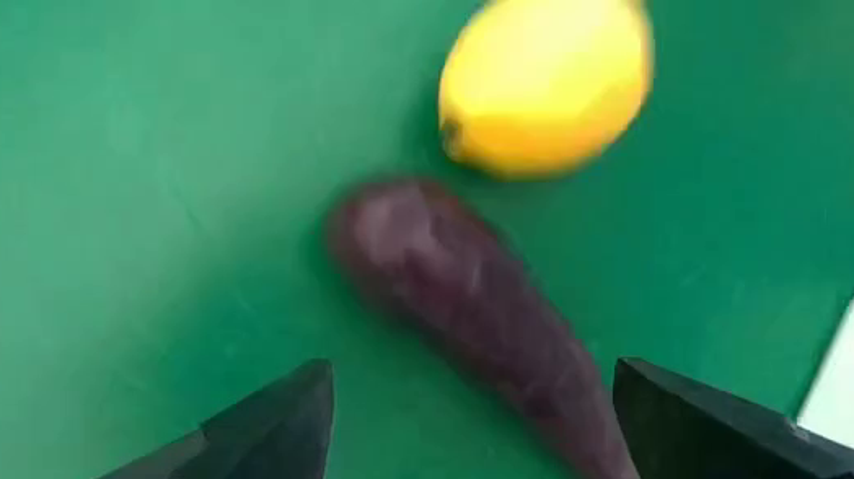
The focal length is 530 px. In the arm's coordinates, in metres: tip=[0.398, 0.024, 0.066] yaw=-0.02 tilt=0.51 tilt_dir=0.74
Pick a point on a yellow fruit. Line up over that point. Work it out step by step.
Yellow fruit: at (546, 67)
Spot straight below the gripper: (376, 356)
Error right in the image ≈ 0.034 m
Error up in the image ≈ 0.081 m
Image right, in the arm's axes = (cos(yaw), sin(yaw)) = (cos(-0.02), sin(-0.02)) = (1.000, -0.020)
Image up, in the arm's axes = (-sin(yaw), cos(yaw)) = (0.020, 1.000)
Move = error right × image right + error up × image up = 0.034 × (1.000, -0.020) + 0.081 × (0.020, 1.000) = (0.036, 0.080) m
New position = tip + move = (0.398, 0.024) + (0.036, 0.080) = (0.434, 0.104) m
Distance to move = √(0.036² + 0.080²) = 0.088 m
Lined up to begin with (within 0.02 m)? 0.088 ≥ 0.02, so no
